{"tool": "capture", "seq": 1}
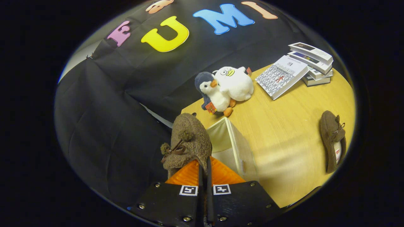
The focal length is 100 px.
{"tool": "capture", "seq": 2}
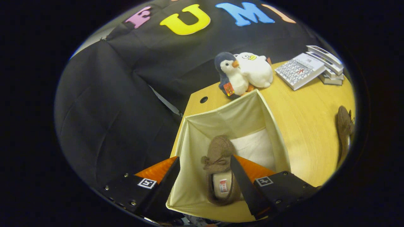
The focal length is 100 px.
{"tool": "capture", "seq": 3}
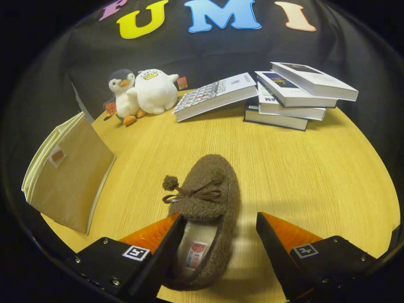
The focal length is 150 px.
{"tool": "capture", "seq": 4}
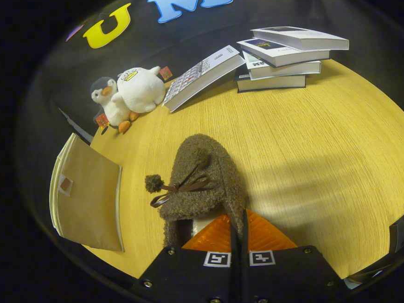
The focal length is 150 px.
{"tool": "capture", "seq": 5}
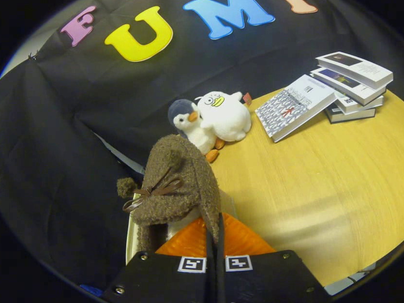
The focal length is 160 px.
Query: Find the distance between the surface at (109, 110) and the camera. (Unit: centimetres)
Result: 77
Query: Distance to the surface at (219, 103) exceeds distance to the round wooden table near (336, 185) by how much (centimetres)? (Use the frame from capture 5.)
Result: 22
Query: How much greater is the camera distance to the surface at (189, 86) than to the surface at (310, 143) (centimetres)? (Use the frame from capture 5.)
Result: 36
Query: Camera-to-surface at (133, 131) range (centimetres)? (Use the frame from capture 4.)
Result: 47
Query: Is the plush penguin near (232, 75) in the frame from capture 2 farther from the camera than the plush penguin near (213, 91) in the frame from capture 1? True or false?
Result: False
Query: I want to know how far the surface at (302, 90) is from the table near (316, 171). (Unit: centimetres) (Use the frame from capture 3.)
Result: 22
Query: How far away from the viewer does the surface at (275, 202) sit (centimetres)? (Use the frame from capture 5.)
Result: 33
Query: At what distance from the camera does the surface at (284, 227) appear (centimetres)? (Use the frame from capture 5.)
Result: 28
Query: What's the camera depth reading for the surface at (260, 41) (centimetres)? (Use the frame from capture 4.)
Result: 30
